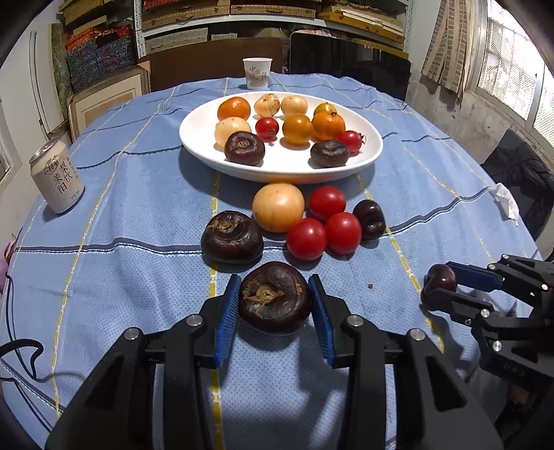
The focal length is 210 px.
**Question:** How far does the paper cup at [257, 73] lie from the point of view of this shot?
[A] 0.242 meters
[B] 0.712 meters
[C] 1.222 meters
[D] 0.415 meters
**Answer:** D

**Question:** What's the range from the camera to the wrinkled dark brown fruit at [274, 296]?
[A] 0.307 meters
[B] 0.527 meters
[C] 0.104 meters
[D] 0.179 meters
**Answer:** C

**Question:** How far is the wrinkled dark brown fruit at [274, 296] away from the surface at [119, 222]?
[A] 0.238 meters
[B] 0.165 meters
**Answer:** B

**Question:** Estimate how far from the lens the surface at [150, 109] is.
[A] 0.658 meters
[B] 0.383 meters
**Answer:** B

